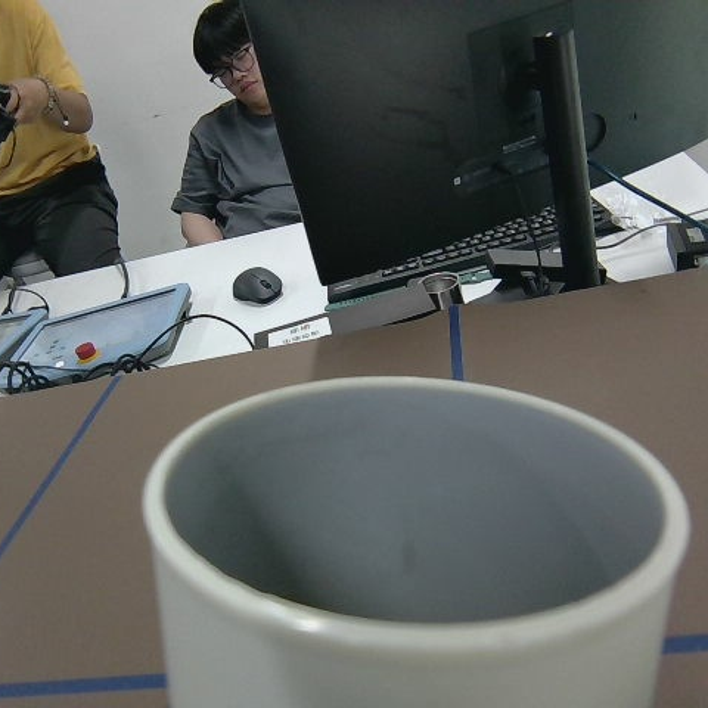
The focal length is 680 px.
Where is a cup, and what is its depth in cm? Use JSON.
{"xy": [385, 542], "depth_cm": 16.2}
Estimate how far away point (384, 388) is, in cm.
15.0
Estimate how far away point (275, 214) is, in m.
1.696
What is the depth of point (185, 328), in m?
1.123
